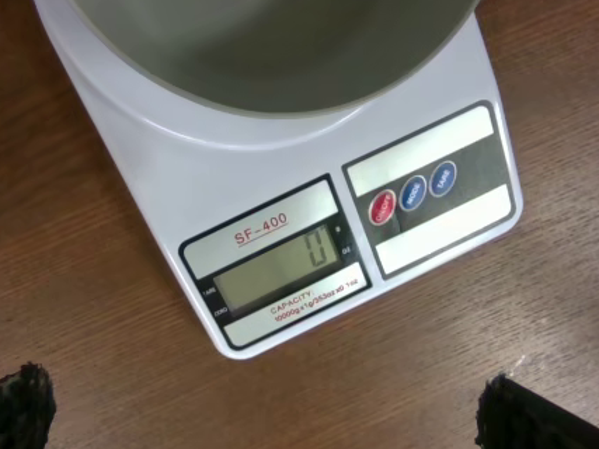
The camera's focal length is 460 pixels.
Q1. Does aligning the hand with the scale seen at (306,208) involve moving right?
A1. Yes.

